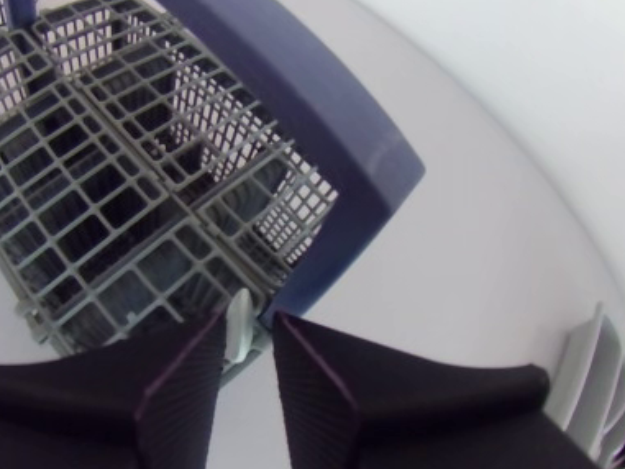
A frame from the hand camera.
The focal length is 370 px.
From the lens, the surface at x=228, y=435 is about 217 millimetres away.
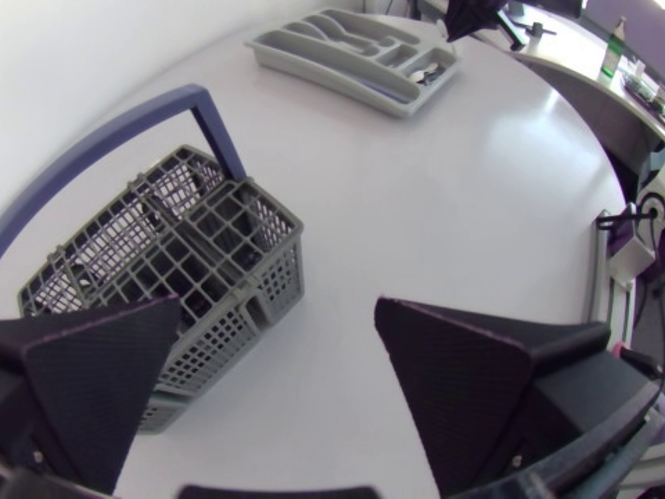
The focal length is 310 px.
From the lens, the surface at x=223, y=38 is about 639 millimetres away.
